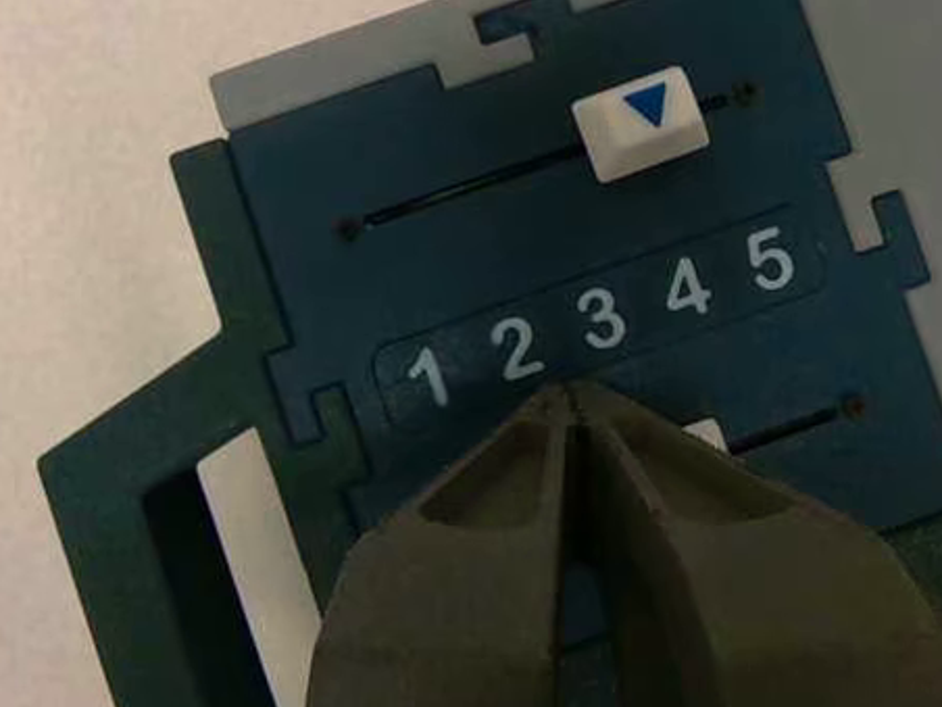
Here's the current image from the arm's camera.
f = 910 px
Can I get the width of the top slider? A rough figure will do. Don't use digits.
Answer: two centimetres
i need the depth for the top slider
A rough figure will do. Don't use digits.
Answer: fourteen centimetres
